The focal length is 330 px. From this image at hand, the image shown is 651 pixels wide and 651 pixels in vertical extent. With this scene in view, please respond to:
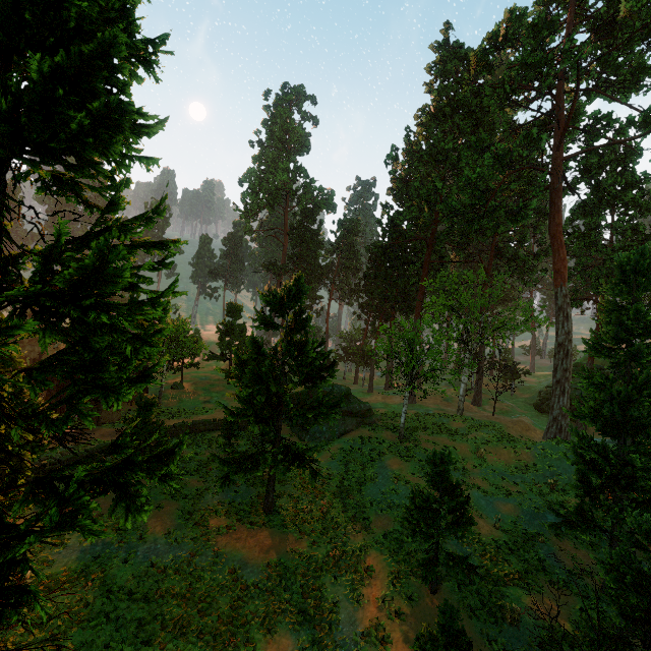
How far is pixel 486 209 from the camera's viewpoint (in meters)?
33.0

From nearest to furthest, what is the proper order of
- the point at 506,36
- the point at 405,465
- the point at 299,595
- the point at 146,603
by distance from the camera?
the point at 146,603 < the point at 299,595 < the point at 405,465 < the point at 506,36

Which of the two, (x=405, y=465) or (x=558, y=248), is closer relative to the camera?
(x=405, y=465)

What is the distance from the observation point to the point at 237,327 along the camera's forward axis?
43.4 meters

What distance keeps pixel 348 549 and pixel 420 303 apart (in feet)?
98.4

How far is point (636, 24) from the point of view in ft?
91.8

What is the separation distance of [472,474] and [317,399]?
14.4 m

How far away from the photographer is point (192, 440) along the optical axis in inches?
1093

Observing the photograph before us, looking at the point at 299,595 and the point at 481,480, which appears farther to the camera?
the point at 481,480

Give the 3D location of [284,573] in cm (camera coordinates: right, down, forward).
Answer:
(-200, 1200, 1577)

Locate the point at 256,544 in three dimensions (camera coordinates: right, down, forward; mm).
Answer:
(-3616, 11543, 17141)

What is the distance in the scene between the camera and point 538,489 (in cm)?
2286

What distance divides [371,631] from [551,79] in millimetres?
47630

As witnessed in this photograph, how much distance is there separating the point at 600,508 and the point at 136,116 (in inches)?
866

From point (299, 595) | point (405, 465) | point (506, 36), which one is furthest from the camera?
point (506, 36)

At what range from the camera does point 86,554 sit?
48.8ft

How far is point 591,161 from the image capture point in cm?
3381

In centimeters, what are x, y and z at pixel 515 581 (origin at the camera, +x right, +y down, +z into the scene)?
(871, 1174, 1494)

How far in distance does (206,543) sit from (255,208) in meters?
53.3

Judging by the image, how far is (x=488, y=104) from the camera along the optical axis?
3048cm

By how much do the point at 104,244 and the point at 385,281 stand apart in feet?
139

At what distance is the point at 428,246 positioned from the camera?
40.5 m

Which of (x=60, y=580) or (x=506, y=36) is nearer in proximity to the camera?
(x=60, y=580)
